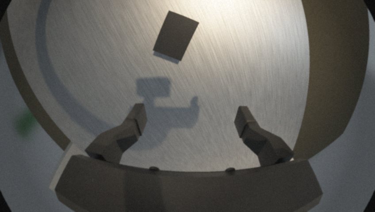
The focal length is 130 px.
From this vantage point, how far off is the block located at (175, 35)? 16.4 cm.
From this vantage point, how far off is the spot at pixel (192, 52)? 20.5 cm.
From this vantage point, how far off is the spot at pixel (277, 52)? 19.4 cm.
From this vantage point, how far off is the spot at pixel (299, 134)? 179.2 cm.
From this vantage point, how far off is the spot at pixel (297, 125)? 31.2 cm.
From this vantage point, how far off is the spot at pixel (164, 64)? 21.8 cm.
